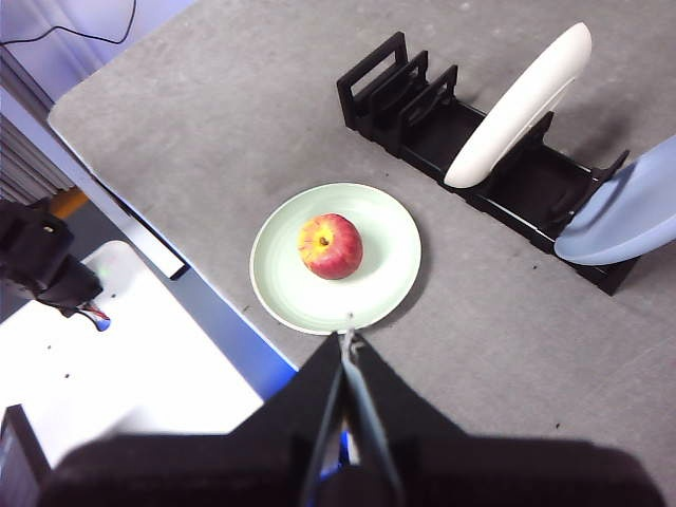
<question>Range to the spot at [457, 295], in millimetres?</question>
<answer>521 mm.</answer>
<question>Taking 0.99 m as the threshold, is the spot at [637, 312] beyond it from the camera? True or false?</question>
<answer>false</answer>
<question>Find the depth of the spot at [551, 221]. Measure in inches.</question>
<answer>Estimated at 20.5 in.</answer>
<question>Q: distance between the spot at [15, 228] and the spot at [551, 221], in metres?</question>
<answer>Best guess: 0.543 m.</answer>
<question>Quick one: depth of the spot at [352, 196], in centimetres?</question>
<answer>That's 59.3 cm.</answer>
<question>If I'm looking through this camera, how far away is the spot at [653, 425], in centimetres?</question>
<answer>The depth is 43.0 cm.</answer>
